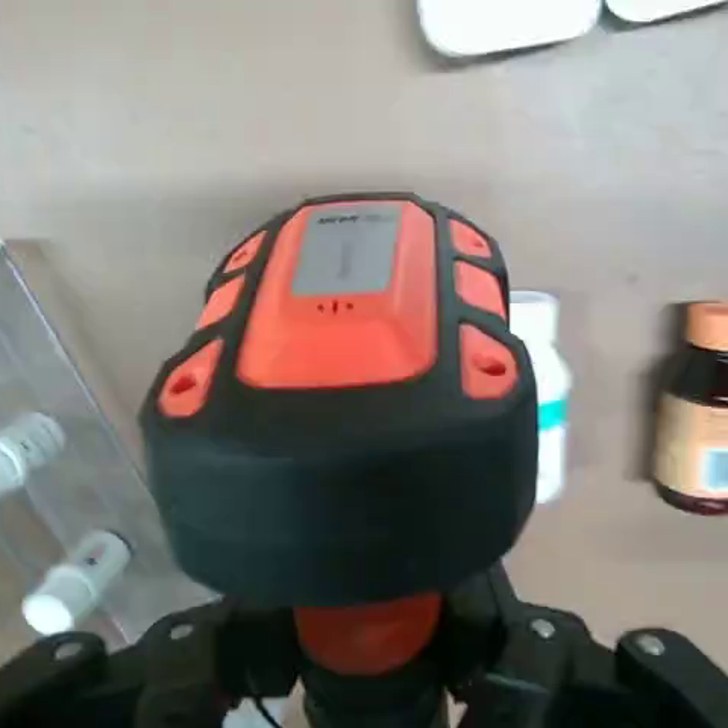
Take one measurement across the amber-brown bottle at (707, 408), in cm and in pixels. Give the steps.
True size: about 10.1 cm
Endpoints: (699, 513), (717, 303)
Size in pixels = sqrt((717 - 699)^2 + (513 - 303)^2) = 211 px
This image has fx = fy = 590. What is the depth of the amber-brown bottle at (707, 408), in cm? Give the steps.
Distance from the camera = focal length * true size / size in pixels = 590 * 10.1 / 211 = 28.2 cm
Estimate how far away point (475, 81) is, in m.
0.261
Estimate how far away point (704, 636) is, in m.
0.361
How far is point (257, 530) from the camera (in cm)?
7.3
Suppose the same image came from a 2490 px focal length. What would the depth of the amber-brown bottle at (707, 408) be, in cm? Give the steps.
Distance from the camera = focal length * true size / size in pixels = 2490 * 10.1 / 211 = 119.2 cm
